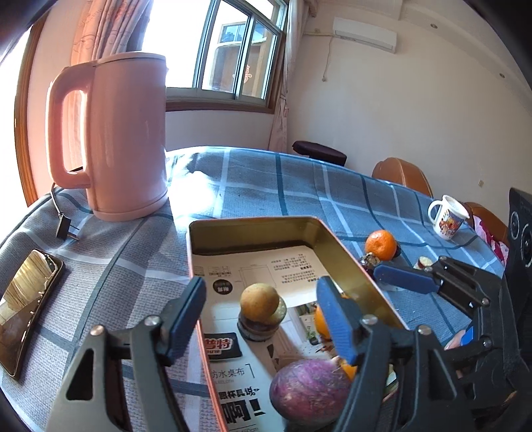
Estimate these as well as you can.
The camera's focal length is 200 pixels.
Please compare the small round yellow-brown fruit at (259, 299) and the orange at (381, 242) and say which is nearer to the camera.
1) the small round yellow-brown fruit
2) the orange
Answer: 1
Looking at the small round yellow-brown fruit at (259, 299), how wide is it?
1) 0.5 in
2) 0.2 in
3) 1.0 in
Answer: 3
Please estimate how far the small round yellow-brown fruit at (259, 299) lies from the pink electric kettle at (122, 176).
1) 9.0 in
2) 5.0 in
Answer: 1
